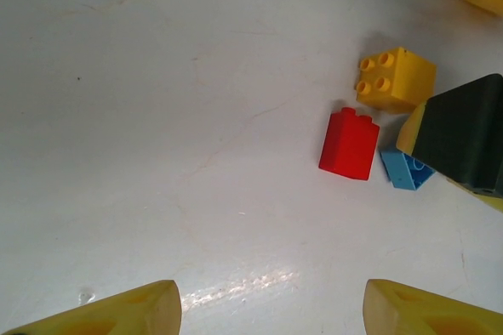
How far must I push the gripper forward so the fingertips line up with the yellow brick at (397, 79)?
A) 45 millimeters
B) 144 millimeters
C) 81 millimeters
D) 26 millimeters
B) 144 millimeters

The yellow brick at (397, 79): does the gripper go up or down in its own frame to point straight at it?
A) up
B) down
A) up

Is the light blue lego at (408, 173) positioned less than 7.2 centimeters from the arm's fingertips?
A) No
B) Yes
A) No

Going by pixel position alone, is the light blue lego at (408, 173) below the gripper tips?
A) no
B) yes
A) no

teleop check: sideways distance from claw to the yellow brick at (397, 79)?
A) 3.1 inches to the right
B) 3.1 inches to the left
A) 3.1 inches to the right

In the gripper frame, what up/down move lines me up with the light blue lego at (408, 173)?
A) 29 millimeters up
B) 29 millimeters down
B) 29 millimeters down

